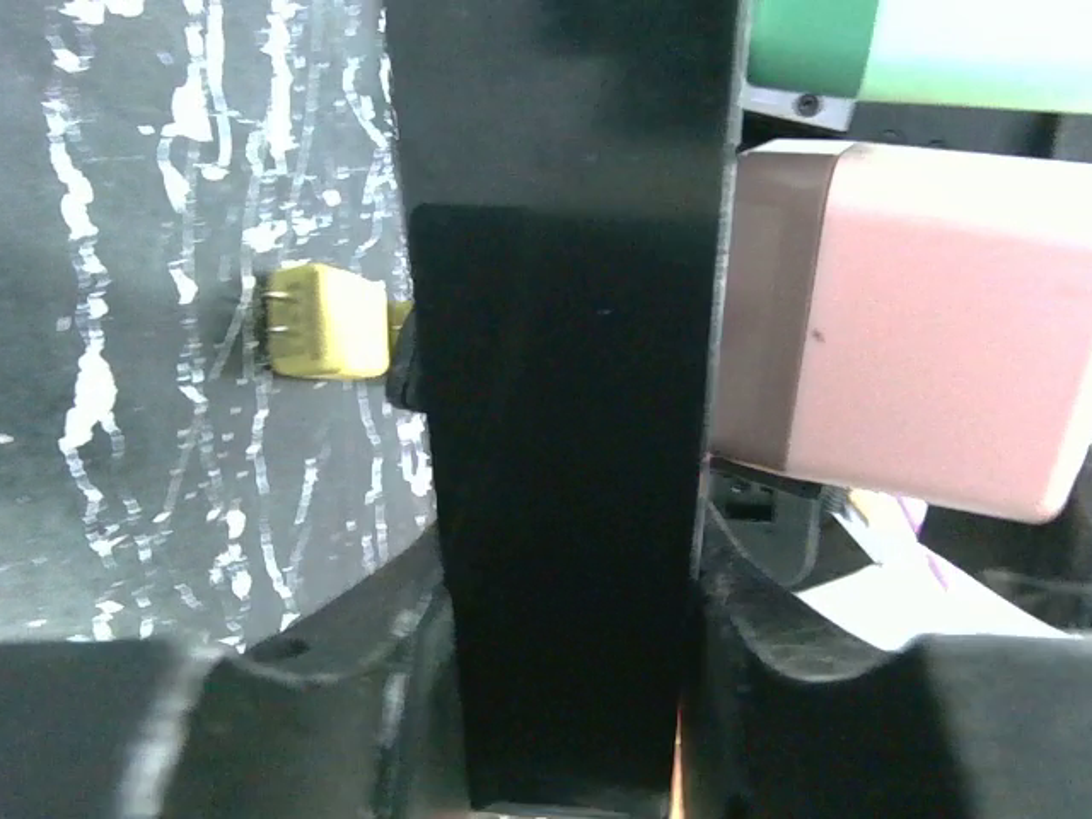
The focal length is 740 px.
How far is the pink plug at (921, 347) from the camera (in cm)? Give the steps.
True span ≈ 4.6 cm
Edges: (906, 495), (943, 153)
Apparent span = √((943 − 906)² + (495 − 153)²) = 344 px
Depth = focal length × true span ÷ apparent span = 740 × 4.6 ÷ 344 = 9.9 cm
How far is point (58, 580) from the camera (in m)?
0.20
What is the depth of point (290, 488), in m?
0.29
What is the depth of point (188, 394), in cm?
24.6
